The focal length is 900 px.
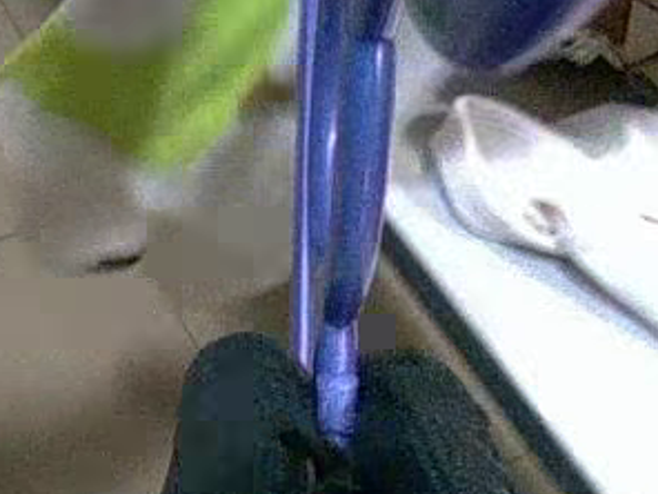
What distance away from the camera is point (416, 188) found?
35.0cm

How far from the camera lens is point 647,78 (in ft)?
1.309

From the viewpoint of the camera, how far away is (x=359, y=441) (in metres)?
0.077

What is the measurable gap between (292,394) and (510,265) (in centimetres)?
26.9

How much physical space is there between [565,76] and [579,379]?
156 millimetres

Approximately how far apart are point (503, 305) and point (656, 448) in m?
0.069

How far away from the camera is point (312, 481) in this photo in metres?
0.068

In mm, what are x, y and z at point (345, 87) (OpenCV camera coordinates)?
(1, -14, 81)

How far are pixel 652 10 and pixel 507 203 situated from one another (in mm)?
106

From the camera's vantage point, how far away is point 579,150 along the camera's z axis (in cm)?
36.3

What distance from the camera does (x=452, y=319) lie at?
0.325 meters

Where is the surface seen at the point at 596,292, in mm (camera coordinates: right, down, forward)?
(99, 17, 341)

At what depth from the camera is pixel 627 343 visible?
328mm

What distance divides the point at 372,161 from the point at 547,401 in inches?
9.34

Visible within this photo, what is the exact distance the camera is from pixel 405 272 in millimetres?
342

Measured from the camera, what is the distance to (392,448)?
73mm

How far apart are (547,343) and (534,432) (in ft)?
0.106

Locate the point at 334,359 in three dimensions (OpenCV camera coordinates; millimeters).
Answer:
(0, 11, 83)
